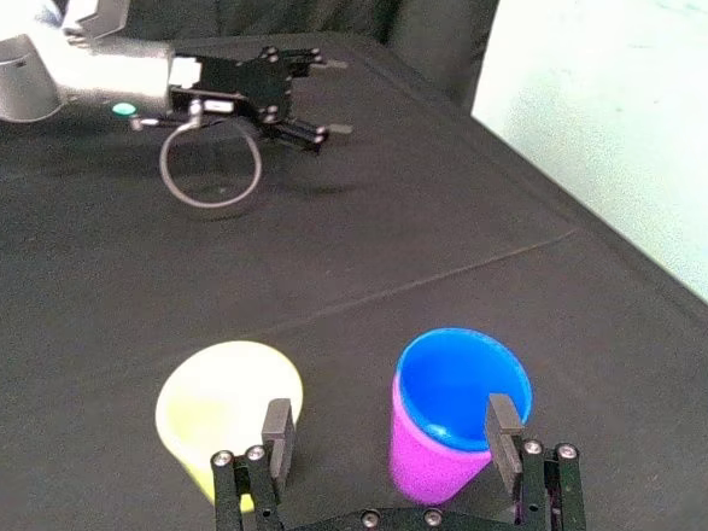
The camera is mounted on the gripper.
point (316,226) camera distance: 44.3 centimeters
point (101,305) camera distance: 35.4 centimeters
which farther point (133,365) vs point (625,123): point (625,123)
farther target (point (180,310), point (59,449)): point (180,310)
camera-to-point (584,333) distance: 37.7 centimeters
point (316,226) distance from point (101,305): 18.9 centimeters
